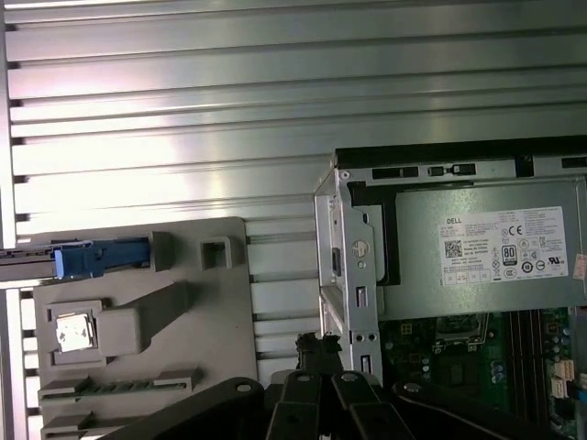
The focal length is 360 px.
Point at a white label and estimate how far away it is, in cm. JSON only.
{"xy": [486, 248], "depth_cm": 21.7}
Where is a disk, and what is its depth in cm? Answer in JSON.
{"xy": [102, 259], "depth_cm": 24.7}
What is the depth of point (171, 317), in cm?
31.4
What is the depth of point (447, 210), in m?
0.216
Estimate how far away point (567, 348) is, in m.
0.353
